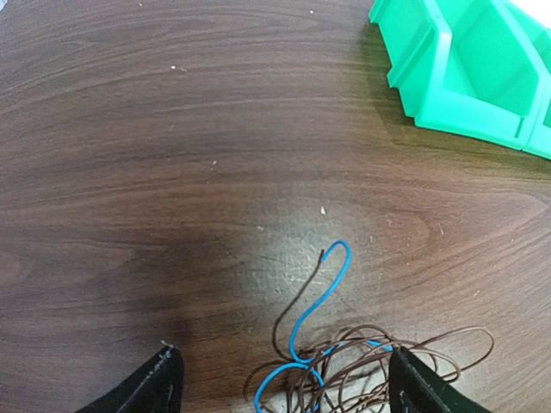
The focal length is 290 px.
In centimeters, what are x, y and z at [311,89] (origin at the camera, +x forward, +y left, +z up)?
(19.9, -2.1, 9.3)

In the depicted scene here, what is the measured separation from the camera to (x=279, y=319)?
151 mm

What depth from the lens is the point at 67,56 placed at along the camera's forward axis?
0.180 m

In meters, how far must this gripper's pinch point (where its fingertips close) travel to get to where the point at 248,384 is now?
0.062

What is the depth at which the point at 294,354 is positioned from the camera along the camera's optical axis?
0.479ft

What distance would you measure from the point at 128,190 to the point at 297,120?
0.389ft

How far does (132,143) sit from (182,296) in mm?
102

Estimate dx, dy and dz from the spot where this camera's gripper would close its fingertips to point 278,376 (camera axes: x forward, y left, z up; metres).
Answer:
(0.048, 0.004, -0.035)

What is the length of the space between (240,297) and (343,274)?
6.0 centimetres

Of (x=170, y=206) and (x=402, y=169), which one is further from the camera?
(x=402, y=169)

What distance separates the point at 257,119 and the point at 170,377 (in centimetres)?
15.8

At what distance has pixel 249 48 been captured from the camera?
204mm

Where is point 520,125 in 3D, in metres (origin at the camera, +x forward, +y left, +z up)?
(0.175, -0.195, 0.074)

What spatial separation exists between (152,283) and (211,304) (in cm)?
3.5

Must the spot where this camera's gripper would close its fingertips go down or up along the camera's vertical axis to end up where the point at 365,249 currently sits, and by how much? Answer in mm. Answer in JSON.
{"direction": "up", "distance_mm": 33}

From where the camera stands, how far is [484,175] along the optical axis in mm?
205

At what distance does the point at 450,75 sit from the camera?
9.16 inches

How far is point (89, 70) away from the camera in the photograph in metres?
0.179

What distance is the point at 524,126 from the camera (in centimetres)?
17.4

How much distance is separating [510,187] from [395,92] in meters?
0.138

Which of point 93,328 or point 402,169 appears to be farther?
point 402,169

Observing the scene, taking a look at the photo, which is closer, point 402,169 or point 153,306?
point 153,306

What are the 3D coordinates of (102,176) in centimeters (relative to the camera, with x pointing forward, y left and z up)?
(15.8, 11.3, 2.4)

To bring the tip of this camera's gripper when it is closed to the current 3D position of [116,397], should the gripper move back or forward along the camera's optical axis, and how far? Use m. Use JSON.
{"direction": "back", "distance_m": 0.037}

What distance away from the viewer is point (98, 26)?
195 millimetres
